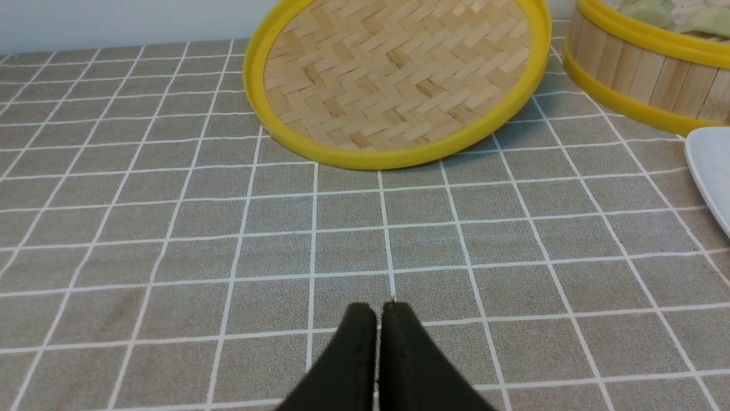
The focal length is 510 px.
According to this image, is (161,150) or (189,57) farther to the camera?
(189,57)

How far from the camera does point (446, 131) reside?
391mm

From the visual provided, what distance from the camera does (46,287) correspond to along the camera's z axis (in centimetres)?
30.8

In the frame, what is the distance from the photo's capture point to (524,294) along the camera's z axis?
11.59 inches

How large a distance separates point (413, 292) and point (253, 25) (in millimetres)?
403

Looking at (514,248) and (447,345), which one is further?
(514,248)

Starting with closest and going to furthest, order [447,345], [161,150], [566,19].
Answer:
[447,345], [161,150], [566,19]

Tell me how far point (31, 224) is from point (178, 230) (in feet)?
0.339

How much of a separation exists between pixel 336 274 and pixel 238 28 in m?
0.377

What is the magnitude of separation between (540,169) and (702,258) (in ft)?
0.386

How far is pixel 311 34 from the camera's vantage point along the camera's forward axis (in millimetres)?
490

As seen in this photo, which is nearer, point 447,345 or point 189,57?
point 447,345

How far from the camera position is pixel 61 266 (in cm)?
32.1

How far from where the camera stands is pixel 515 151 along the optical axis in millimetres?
398

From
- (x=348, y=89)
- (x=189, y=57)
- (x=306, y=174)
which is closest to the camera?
(x=306, y=174)

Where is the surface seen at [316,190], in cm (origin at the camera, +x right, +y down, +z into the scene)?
(-3.6, -1.5, 37.1)

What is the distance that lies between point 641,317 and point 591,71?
0.249m

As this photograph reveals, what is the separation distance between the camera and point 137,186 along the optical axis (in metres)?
0.379

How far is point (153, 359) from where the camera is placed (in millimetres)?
269

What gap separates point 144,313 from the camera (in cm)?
29.2

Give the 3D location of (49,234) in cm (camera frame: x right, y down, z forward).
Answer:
(-21.0, 1.5, 34.3)

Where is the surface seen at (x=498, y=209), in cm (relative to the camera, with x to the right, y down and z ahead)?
(8.9, -0.2, 34.9)

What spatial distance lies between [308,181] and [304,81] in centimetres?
12.2
